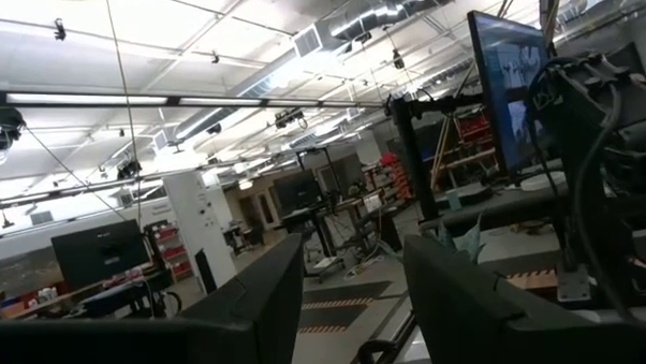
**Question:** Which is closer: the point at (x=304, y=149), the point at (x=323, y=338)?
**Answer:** Closer: the point at (x=323, y=338)

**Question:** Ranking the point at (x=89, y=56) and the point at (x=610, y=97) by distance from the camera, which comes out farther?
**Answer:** The point at (x=89, y=56) is the farther one.

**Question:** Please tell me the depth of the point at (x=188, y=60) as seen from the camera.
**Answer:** 3.86 metres or so.

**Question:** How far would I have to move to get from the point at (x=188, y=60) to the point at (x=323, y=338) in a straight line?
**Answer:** Approximately 3.20 metres.

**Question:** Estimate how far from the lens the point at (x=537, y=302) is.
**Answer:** Maybe 0.06 metres.

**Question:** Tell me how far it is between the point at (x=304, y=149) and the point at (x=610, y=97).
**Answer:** It comes to 5.20 metres.

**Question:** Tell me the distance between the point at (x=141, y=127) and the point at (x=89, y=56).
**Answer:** Straight line: 1.67 metres.

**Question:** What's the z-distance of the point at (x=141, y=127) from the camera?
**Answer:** It's roughly 4.85 metres from the lens.

